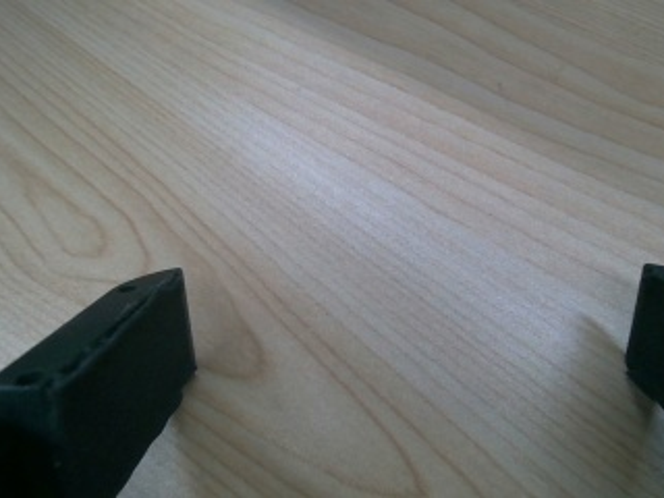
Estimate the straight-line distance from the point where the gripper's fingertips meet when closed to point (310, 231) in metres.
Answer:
0.027

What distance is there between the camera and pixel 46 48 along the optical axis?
0.148m

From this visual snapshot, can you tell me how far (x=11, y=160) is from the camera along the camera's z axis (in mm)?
128

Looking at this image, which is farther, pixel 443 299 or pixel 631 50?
pixel 631 50

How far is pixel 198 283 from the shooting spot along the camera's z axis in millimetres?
108

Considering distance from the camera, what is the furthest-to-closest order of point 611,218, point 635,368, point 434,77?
point 434,77 → point 611,218 → point 635,368

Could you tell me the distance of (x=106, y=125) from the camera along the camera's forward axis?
0.132 metres

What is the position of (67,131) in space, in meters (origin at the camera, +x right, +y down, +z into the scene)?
(-0.073, -0.033, 0.131)

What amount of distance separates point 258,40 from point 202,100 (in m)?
0.029

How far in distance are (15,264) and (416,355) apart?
0.097 m

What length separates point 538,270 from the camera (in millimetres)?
103

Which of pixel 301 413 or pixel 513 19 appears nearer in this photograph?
pixel 301 413

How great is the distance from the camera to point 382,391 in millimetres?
93

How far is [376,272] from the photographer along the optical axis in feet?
0.346

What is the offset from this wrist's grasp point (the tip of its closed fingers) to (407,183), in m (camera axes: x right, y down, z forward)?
(0.001, -0.026, 0.005)

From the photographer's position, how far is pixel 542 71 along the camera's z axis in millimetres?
131

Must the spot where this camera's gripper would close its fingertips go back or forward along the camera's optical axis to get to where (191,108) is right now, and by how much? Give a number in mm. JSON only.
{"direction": "forward", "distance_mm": 21}

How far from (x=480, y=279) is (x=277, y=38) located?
99 mm

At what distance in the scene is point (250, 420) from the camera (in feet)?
0.305

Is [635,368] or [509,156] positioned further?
[509,156]

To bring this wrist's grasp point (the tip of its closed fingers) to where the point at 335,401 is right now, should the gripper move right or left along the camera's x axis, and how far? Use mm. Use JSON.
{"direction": "left", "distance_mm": 18}

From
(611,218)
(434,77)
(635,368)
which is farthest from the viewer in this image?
(434,77)

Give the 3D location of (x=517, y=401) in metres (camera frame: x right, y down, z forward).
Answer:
(0.039, 0.032, 0.090)

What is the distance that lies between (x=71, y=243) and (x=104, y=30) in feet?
0.257

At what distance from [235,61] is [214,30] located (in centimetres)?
1.7

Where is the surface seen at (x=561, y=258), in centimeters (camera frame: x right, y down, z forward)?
(5.5, 0.2, 10.4)

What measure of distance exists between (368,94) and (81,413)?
4.19 inches
